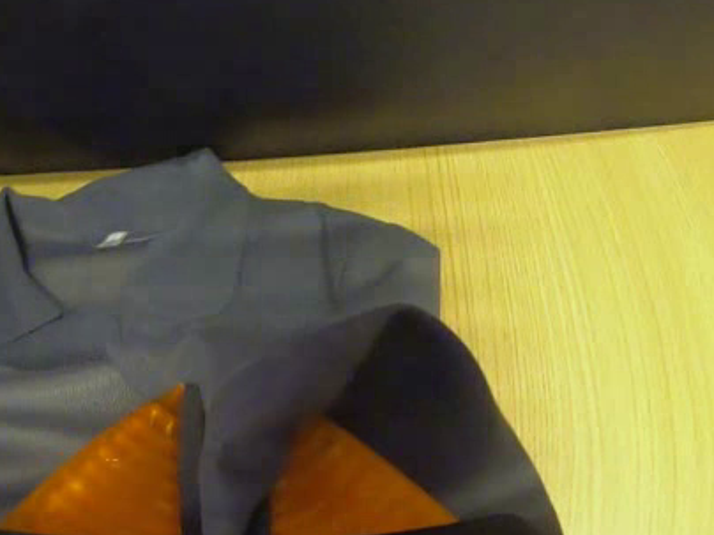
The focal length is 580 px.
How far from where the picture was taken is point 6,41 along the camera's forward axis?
0.22 m

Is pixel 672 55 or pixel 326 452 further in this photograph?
pixel 672 55

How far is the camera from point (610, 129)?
1.169ft

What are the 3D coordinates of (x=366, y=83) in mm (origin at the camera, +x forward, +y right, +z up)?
(288, 8, 110)

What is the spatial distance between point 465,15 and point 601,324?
19.1 centimetres

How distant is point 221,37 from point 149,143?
134 millimetres

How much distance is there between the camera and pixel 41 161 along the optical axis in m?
0.37

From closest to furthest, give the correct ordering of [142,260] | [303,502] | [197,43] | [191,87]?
[303,502], [197,43], [191,87], [142,260]

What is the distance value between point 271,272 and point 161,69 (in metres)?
0.14

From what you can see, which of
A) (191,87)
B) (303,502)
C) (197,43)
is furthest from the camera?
(191,87)

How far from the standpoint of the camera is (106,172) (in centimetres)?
38.7

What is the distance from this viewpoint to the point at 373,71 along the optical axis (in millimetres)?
277

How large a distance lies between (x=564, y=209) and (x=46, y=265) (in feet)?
1.10

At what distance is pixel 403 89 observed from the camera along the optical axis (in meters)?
0.29

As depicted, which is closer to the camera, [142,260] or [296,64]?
[296,64]

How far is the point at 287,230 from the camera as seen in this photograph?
1.115 ft

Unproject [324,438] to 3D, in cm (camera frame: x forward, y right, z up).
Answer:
(12.4, -0.5, -4.4)

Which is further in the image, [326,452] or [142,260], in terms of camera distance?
[142,260]

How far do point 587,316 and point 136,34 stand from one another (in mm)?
283

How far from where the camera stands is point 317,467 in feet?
0.37

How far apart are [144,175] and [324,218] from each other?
13.9cm

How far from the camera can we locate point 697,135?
34.6 centimetres

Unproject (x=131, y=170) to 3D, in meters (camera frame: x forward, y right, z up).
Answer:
(0.374, -0.160, 0.076)
